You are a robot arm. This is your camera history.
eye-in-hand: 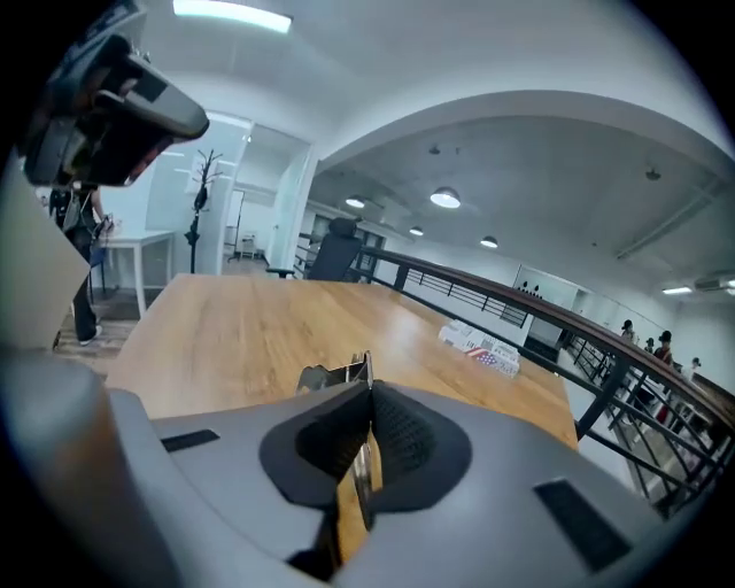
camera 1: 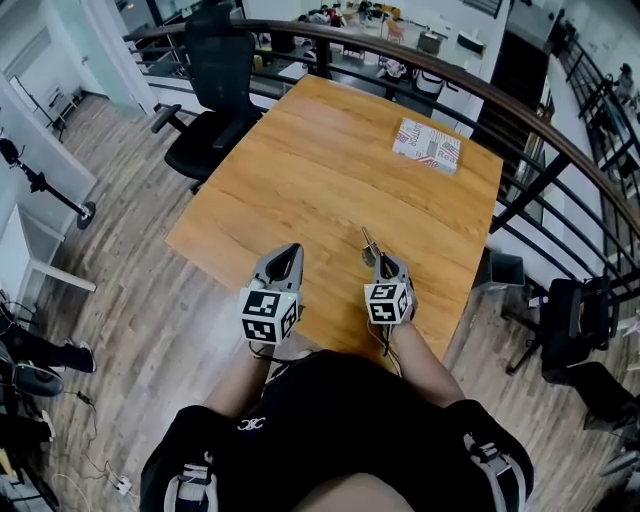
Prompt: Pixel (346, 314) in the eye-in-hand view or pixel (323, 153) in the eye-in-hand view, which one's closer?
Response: pixel (346, 314) in the eye-in-hand view

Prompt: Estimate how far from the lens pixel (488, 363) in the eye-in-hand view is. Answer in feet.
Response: 1.4 feet

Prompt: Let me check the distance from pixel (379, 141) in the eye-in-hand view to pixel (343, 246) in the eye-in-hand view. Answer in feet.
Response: 5.0 feet

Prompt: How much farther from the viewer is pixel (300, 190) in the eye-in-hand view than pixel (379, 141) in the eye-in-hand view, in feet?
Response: 2.9 feet

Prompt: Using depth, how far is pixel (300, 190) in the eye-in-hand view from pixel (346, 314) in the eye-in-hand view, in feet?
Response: 9.9 feet

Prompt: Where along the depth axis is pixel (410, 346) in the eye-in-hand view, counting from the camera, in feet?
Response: 1.5 feet

